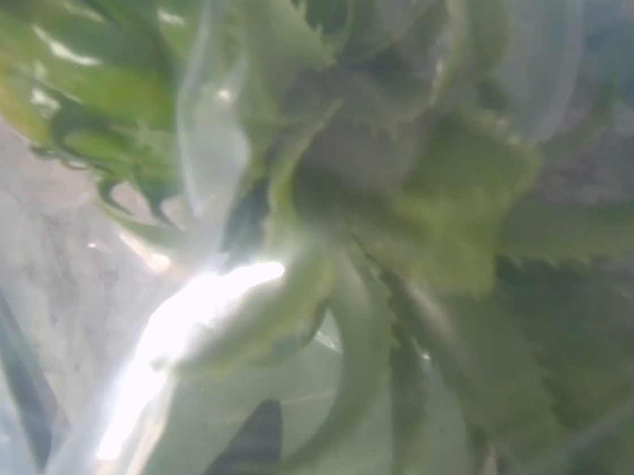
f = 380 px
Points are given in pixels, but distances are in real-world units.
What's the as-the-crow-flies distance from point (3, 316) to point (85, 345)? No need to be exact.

~14 cm

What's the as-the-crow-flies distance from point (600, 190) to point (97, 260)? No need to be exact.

~30 cm

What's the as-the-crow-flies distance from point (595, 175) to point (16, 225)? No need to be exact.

~43 cm

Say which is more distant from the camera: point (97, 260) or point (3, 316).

Point (3, 316)

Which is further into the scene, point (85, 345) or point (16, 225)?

Point (16, 225)

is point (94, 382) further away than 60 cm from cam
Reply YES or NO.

NO

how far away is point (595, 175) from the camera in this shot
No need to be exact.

~9 cm

